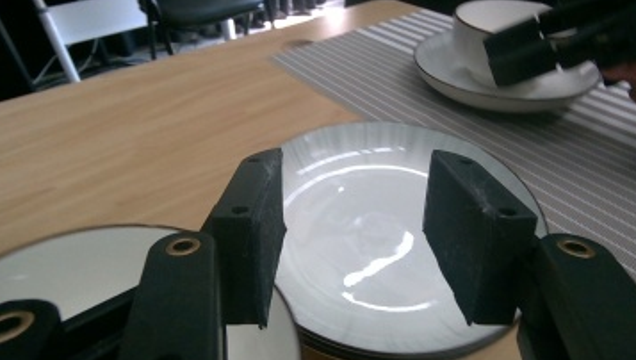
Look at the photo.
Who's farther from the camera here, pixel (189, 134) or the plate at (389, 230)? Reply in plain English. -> Pixel (189, 134) is further away.
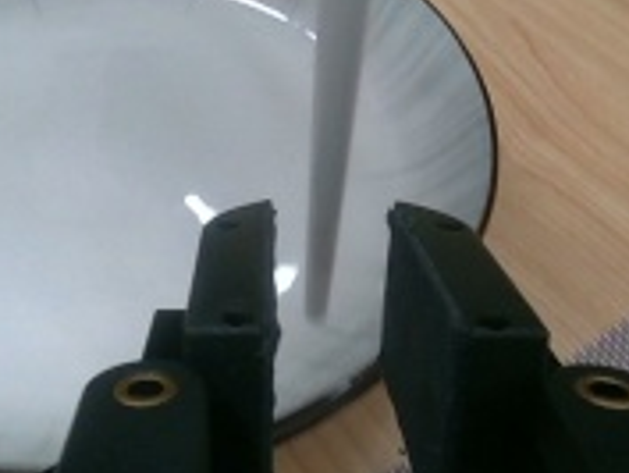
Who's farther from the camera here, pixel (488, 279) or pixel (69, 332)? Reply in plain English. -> Pixel (69, 332) is further away.
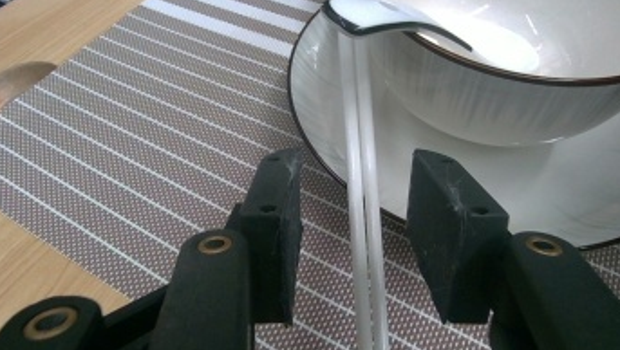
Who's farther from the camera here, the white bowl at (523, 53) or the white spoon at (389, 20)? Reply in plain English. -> The white bowl is further away.
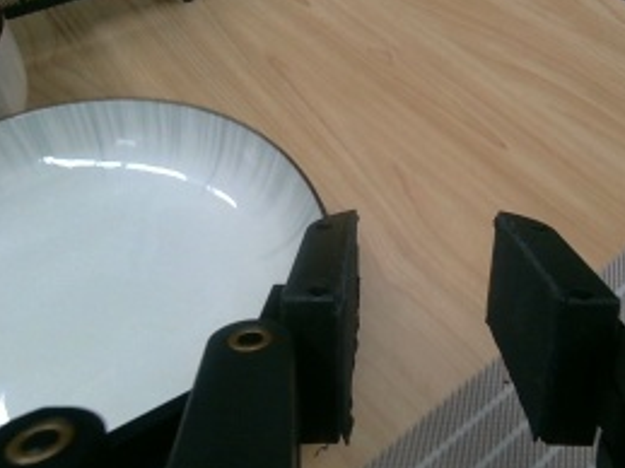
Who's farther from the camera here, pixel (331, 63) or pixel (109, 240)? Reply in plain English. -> Pixel (331, 63) is further away.
